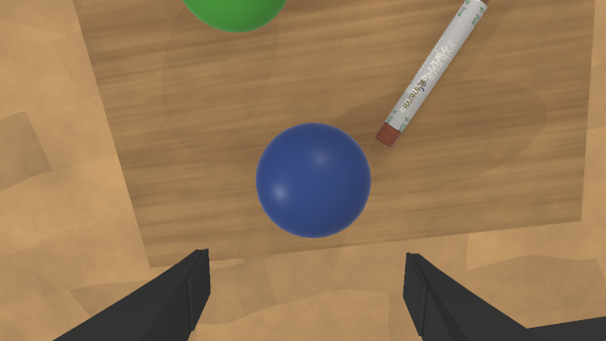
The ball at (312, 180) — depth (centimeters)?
20.7 cm.
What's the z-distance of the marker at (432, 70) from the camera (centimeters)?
24.2 cm.
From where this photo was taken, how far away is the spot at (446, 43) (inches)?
9.4 in.
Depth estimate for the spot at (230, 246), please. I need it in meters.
0.300 m.
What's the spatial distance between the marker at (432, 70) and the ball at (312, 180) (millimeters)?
108 mm.
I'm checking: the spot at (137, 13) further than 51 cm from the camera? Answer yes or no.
No.
